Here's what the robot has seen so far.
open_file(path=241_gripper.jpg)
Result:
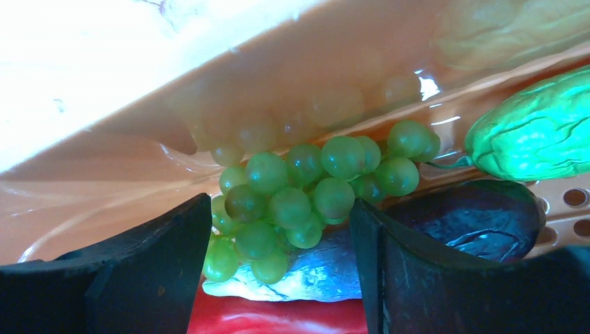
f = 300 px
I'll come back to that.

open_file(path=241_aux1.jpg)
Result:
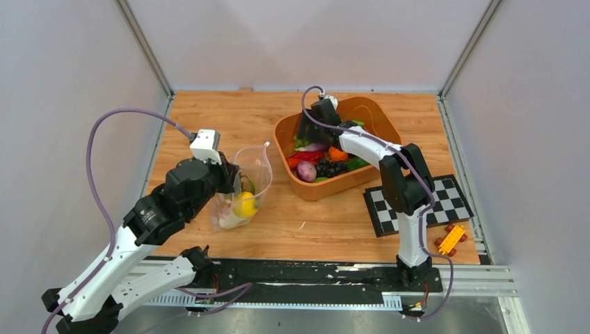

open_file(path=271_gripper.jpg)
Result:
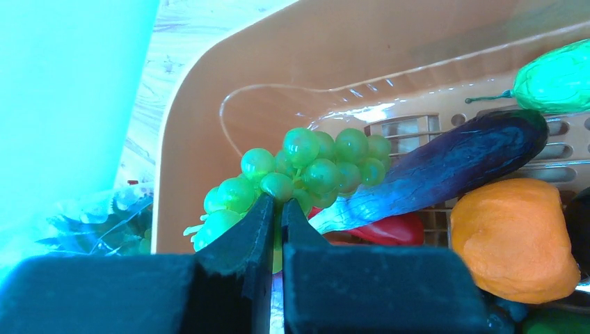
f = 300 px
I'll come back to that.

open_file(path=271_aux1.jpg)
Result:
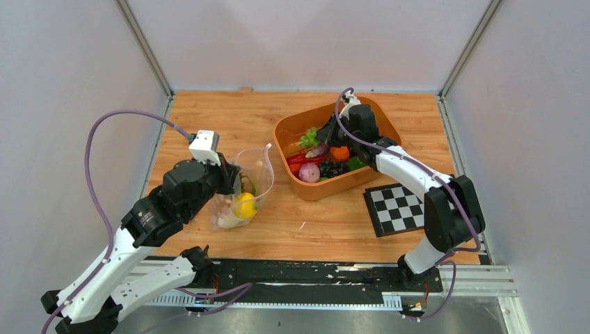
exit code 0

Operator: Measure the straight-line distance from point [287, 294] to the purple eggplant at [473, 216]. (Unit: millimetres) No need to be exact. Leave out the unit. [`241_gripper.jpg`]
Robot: 96
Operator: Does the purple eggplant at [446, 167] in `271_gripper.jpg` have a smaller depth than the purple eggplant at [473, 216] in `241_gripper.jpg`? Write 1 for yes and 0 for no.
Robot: 0
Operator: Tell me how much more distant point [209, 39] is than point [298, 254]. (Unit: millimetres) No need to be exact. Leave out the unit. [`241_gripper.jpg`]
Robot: 81
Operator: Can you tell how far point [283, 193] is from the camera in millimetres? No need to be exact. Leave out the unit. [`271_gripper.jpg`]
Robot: 135
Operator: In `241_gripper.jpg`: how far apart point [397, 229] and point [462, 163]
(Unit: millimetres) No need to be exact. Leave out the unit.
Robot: 80
